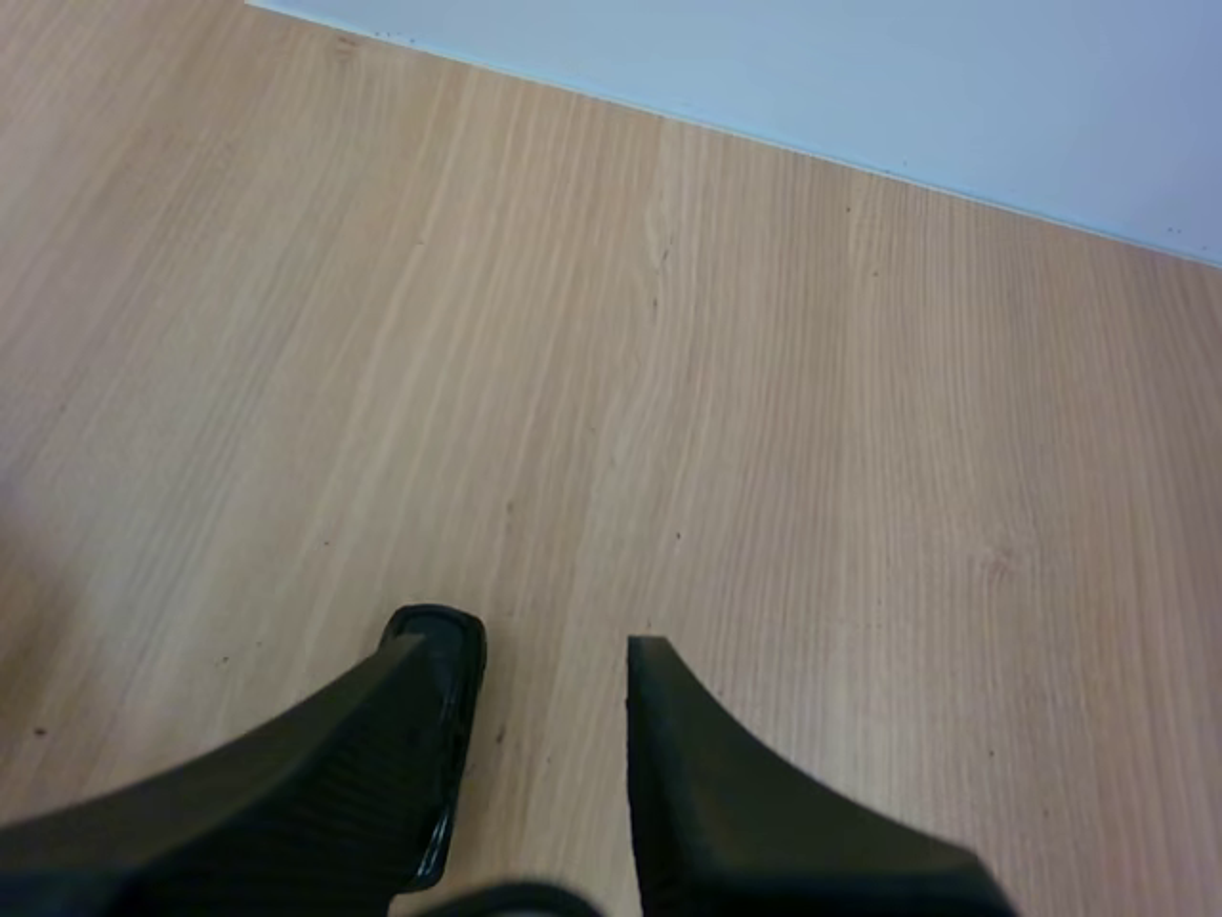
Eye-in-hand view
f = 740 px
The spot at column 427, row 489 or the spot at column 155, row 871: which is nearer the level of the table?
The spot at column 427, row 489 is lower.

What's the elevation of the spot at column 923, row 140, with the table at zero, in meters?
Its height is 0.020 metres.

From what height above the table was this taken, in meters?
It's 0.215 metres up.

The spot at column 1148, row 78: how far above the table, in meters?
Its height is 0.068 metres.

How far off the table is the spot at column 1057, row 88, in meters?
Its height is 0.056 metres.

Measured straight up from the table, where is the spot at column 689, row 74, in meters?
Its height is 0.021 metres.

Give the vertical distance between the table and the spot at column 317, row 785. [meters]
Its height is 0.132 metres.

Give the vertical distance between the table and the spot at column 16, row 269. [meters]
It's 0.000 metres up.

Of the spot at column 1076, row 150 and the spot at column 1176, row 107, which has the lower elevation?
It's the spot at column 1076, row 150.

